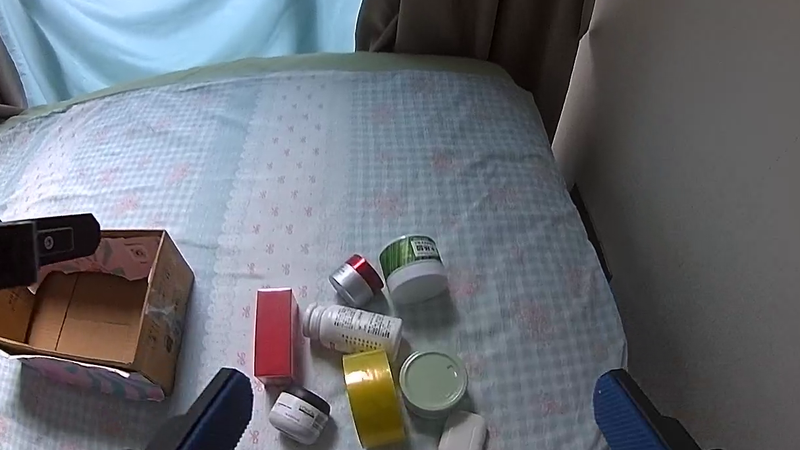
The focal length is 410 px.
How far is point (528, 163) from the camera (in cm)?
63.8
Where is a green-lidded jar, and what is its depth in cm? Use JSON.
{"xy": [414, 273], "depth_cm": 43.3}
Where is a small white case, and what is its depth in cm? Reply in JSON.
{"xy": [461, 443], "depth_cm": 38.0}
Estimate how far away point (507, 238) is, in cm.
53.9
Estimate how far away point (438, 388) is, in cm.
39.1
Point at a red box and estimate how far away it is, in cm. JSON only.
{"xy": [275, 306], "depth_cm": 43.0}
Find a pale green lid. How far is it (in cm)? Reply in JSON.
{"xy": [432, 380], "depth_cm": 39.6}
